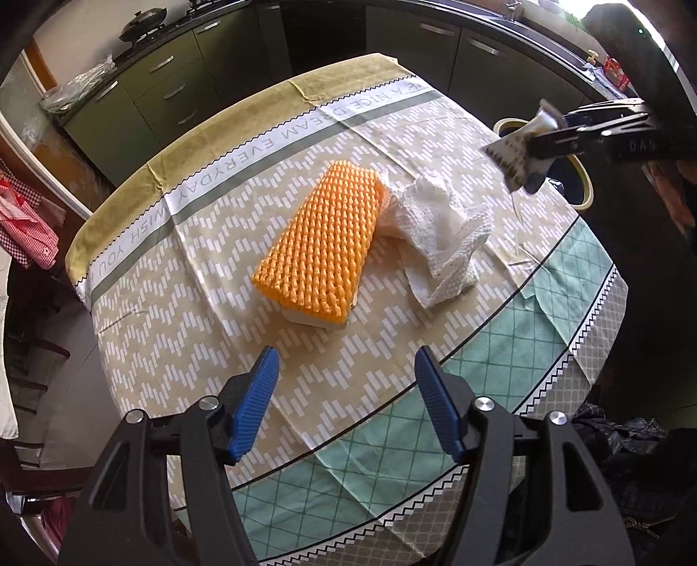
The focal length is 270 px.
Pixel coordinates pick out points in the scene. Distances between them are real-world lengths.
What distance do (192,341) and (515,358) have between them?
29.7 centimetres

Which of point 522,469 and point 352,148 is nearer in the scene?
point 522,469

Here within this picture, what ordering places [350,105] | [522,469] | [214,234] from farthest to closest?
[350,105] → [214,234] → [522,469]

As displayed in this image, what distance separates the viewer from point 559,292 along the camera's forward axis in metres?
0.218

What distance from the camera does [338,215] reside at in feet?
0.685

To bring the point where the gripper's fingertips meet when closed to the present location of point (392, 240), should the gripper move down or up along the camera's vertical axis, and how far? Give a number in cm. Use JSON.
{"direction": "up", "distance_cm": 7.6}

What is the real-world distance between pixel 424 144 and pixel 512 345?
24.8cm

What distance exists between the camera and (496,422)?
0.064 metres

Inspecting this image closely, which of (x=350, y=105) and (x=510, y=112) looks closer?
(x=350, y=105)

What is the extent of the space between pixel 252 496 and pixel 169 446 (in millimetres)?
171

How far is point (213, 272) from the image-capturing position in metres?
0.238

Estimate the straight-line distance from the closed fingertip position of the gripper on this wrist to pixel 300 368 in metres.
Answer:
0.092

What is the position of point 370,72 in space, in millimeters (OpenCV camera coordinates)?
(41, -353, 342)

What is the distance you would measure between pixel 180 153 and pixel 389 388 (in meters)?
0.387

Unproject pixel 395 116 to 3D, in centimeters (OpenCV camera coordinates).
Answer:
(6.7, -23.0, 31.0)

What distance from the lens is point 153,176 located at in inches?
11.10

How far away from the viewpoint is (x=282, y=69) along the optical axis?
4.100ft

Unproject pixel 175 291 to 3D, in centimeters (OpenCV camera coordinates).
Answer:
(-17.5, 0.7, 23.6)

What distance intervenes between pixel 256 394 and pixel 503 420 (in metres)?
0.087

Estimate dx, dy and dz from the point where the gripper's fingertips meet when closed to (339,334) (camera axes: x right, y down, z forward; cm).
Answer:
(-0.5, 0.6, 8.6)

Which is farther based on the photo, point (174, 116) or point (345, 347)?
point (174, 116)

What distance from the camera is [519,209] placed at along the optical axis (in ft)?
0.829

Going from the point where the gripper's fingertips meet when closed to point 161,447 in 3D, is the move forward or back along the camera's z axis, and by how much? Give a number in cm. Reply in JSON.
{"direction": "back", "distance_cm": 7.1}

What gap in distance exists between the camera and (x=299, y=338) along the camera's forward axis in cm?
21.7

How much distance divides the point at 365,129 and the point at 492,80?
2.089ft

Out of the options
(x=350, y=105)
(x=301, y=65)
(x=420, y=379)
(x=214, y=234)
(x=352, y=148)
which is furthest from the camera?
(x=301, y=65)

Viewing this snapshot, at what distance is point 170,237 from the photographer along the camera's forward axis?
261 millimetres
